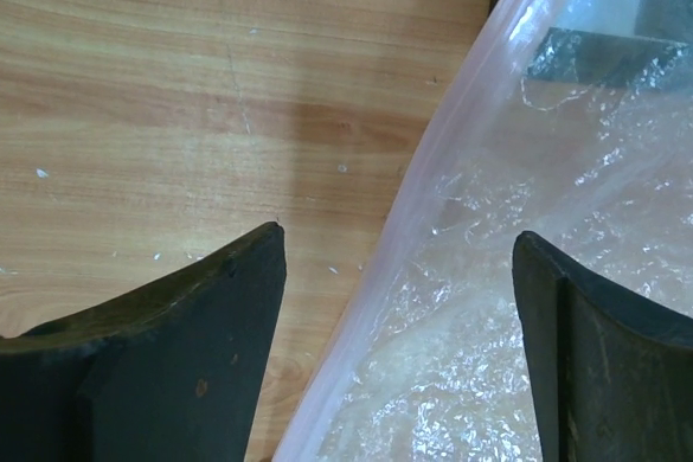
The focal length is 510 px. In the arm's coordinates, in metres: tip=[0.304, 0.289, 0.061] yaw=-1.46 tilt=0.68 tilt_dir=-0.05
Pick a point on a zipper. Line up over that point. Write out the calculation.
Zipper: at (441, 167)
Spot straight below the gripper: (388, 199)
Offset right in the picture ≈ 0.020 m
Offset up in the picture ≈ 0.013 m
Picture right, in the arm's axes = (cos(yaw), sin(yaw)) = (cos(-1.46), sin(-1.46)) = (0.111, -0.994)
Picture up, in the arm's axes = (-sin(yaw), cos(yaw)) = (0.994, 0.111)
Move = offset right × picture right + offset up × picture up = 0.020 × (0.111, -0.994) + 0.013 × (0.994, 0.111) = (0.015, -0.018) m
New position = tip + move = (0.304, 0.289) + (0.015, -0.018) = (0.319, 0.271) m
Length of the move = √(0.015² + (-0.018)²) = 0.023 m
Lined up to begin with (within 0.02 m)? 0.023 ≥ 0.02, so no
